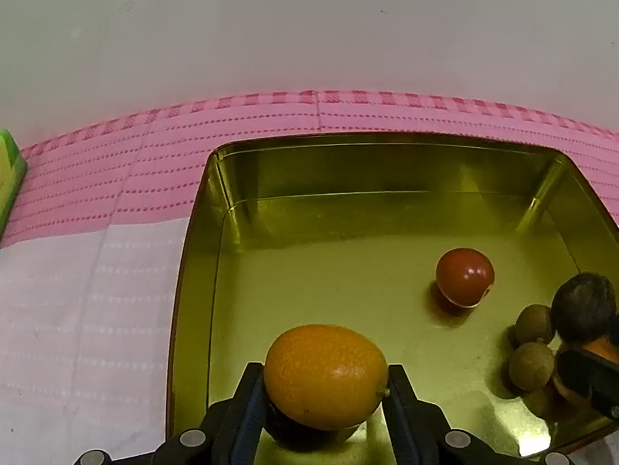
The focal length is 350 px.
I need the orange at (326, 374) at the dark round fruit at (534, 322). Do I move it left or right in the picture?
right
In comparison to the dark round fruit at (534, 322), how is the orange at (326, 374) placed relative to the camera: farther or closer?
closer
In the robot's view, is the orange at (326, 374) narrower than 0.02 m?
No.
